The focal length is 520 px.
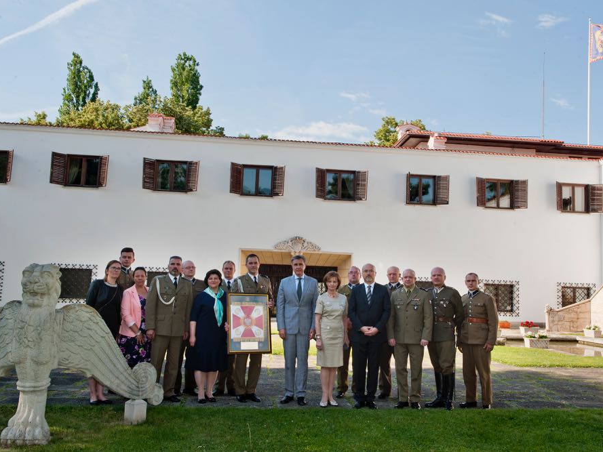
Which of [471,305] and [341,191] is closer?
[471,305]

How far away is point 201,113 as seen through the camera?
35.7m

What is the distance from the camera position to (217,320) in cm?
664

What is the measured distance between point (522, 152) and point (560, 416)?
20.8m

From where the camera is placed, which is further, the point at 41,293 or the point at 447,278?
the point at 447,278

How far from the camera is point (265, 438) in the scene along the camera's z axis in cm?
499

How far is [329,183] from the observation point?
19.3m

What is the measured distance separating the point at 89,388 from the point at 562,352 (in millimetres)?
12022

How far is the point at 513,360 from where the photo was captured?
36.3 feet

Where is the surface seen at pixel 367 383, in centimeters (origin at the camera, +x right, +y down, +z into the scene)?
(82, 194, 639)

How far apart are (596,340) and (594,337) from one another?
79 cm

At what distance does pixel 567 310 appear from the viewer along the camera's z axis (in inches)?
725

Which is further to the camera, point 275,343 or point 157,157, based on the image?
point 157,157

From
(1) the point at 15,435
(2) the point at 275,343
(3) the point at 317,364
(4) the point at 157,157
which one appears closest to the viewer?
(1) the point at 15,435

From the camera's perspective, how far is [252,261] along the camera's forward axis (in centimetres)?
703

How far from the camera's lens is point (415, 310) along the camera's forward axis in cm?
658

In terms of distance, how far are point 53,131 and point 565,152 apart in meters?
23.1

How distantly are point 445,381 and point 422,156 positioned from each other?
14052 mm

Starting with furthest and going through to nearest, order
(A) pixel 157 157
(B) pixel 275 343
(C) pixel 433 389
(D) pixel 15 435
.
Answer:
(A) pixel 157 157 → (B) pixel 275 343 → (C) pixel 433 389 → (D) pixel 15 435

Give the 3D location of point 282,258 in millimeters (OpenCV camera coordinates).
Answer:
(-710, 1226, 19646)

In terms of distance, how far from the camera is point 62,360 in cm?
503

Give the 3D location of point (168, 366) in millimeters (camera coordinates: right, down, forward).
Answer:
(-1675, 1779, 6618)

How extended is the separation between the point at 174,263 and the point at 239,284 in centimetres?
89
